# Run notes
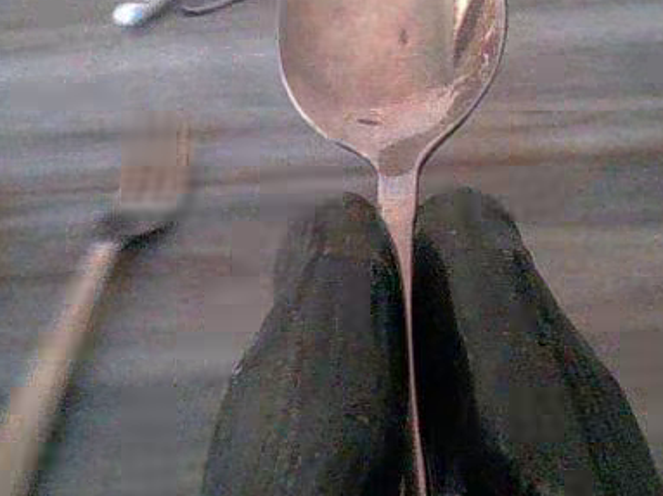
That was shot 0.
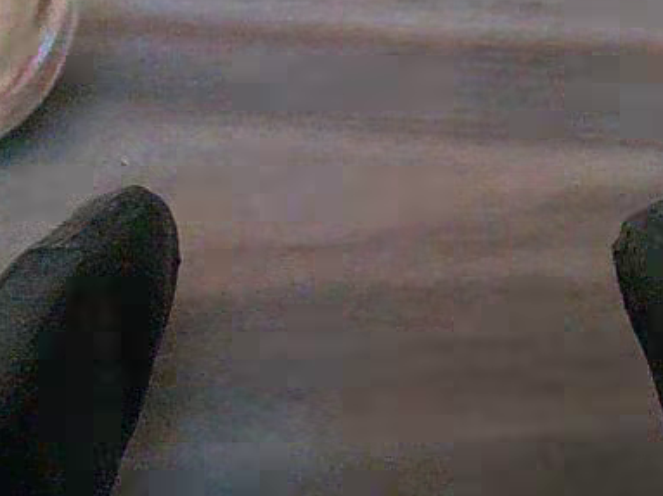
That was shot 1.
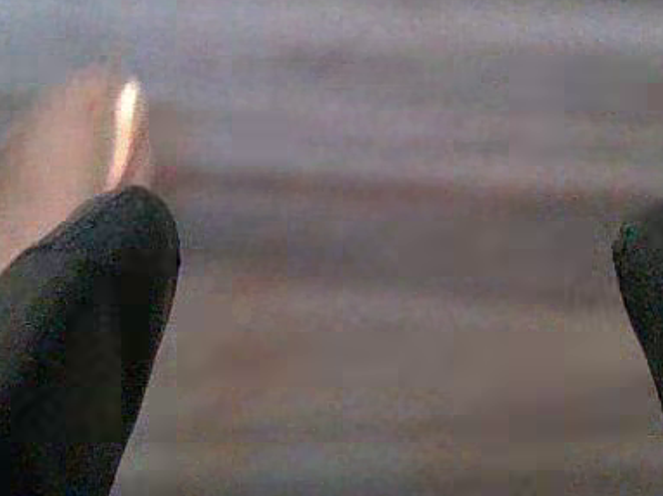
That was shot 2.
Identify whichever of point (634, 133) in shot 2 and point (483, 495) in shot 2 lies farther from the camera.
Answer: point (634, 133) in shot 2
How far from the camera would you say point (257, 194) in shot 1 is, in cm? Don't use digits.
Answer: thirteen centimetres
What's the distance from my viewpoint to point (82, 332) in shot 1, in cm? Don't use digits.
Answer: seven centimetres
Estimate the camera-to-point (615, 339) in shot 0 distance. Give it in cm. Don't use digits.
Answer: seventeen centimetres
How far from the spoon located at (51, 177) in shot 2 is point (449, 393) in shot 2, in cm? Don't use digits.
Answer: ten centimetres
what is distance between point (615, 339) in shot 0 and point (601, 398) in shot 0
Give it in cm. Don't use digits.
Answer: eleven centimetres
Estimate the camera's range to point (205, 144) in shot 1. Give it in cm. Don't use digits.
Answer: fourteen centimetres
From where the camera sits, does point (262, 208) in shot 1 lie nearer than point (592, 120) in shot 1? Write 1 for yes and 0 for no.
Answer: 1
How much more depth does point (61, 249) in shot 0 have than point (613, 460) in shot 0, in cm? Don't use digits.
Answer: fifteen centimetres
